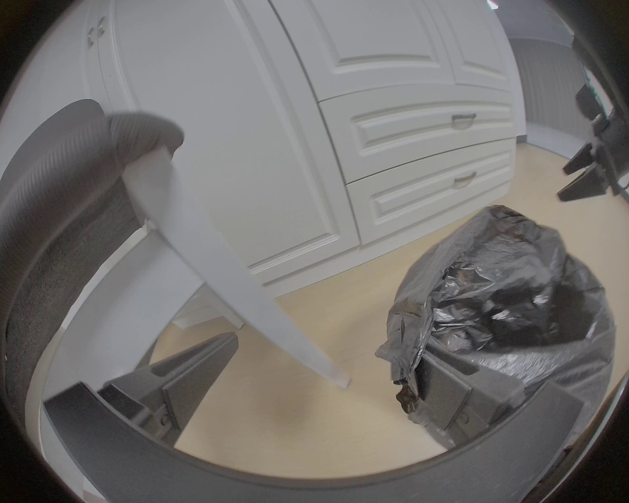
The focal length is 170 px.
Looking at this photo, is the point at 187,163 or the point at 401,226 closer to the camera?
the point at 187,163

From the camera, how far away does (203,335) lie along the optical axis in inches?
20.36

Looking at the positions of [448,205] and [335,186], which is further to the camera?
[448,205]

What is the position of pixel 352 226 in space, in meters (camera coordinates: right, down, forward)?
(0.099, -0.065, 0.430)

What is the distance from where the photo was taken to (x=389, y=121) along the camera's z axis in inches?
11.51

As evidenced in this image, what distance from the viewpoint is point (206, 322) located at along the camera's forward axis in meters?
0.560

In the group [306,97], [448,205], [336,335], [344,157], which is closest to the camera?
[306,97]

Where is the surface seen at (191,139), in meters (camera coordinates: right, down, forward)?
(-0.242, -0.222, 0.251)

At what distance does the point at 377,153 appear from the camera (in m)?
0.331

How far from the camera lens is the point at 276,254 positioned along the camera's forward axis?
0.440 metres

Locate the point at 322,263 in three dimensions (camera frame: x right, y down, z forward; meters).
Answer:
(0.024, 0.034, 0.490)

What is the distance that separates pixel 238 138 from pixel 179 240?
306 millimetres

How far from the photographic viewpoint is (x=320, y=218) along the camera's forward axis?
0.402m

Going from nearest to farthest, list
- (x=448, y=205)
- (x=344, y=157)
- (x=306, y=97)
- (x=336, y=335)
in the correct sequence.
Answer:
(x=306, y=97)
(x=344, y=157)
(x=336, y=335)
(x=448, y=205)

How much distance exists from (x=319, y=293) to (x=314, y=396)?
273mm

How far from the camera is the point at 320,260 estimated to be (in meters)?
0.483

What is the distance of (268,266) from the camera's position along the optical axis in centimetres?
45.6

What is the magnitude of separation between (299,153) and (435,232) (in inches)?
19.51

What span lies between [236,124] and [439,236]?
63.9 centimetres

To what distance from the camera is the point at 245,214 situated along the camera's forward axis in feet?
1.191

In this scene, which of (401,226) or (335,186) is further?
(401,226)

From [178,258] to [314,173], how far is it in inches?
12.80

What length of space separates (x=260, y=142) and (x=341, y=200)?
21.5cm
